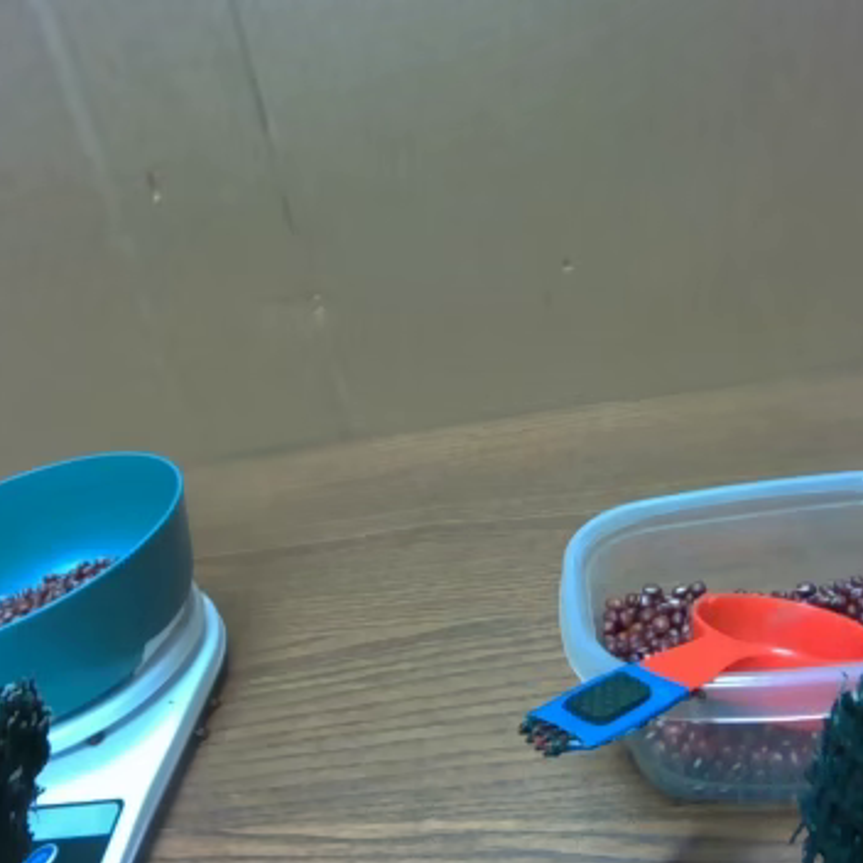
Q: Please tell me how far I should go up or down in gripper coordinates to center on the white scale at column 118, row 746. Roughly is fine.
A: down: 20 cm
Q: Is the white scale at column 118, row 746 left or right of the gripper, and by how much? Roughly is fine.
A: left: 14 cm
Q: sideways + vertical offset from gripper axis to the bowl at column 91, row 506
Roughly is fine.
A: left: 20 cm, then down: 15 cm
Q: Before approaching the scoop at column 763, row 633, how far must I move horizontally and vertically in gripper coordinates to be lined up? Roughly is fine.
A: right: 12 cm, then down: 11 cm
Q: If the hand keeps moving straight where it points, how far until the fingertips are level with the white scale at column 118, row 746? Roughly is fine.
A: 19 cm
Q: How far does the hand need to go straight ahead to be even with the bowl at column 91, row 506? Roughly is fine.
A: 32 cm
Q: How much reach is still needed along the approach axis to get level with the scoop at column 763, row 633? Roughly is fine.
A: 16 cm
